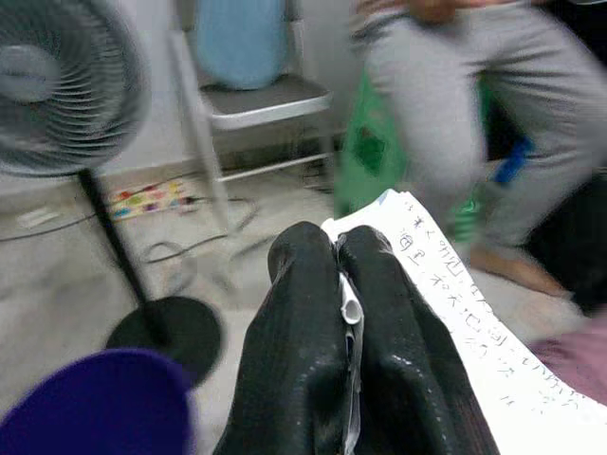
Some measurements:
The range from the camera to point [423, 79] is 0.685 m.
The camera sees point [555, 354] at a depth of 0.414 m.
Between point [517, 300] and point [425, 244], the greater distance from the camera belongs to point [517, 300].
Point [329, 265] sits 0.073 m from the camera.
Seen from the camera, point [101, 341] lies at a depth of 0.929 m.
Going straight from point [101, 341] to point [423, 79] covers 0.917 m.
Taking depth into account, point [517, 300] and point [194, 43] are 1.128 m apart.
